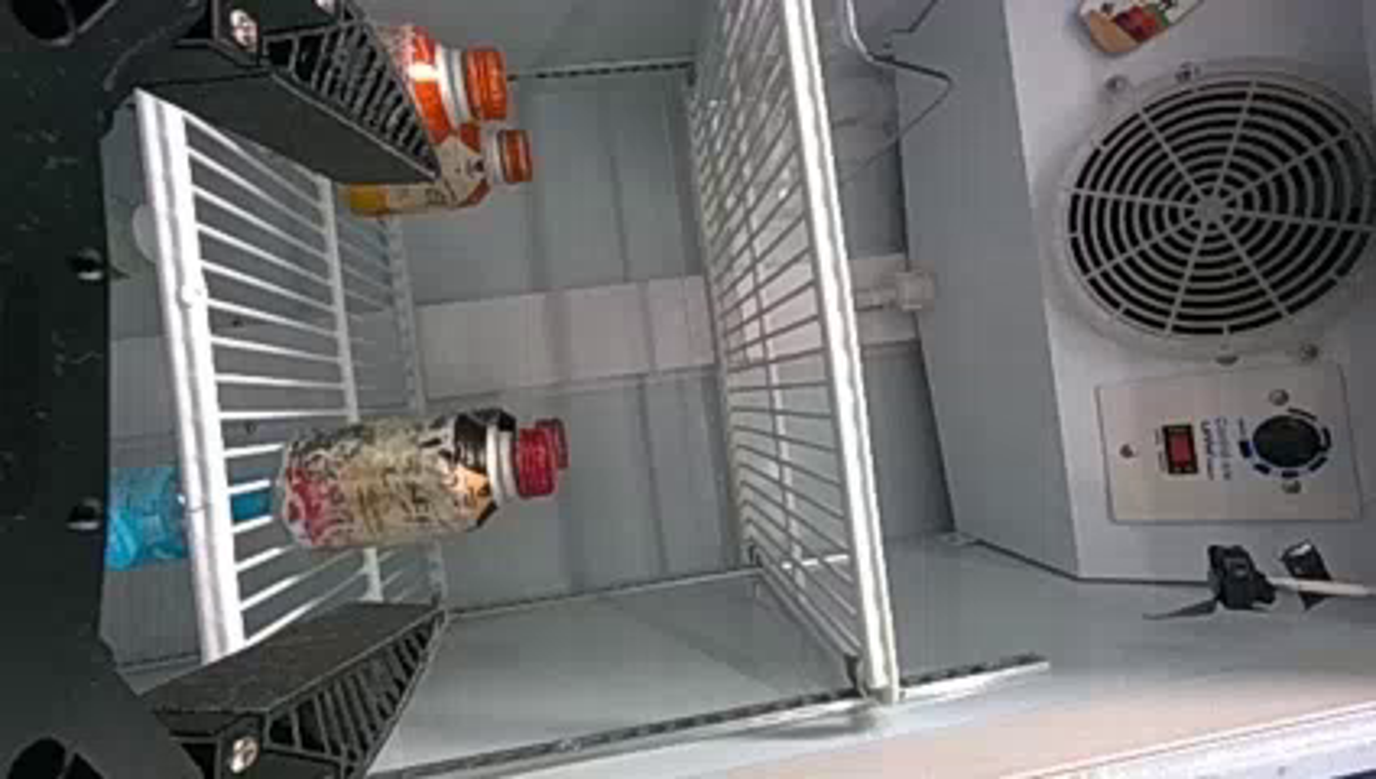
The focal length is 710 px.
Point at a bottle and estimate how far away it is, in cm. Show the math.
Pixel: (485, 154)
Endpoints: (361, 213), (527, 139)
Size in the image = √((527 - 361)² + (213 - 139)²) = 182 px
True size ≈ 12.6 cm
Distance = focal length · true size / size in the image = 710 · 12.6 / 182 = 49.2 cm
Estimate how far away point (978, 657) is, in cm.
39.7
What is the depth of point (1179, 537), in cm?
46.3
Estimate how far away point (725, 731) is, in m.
0.347
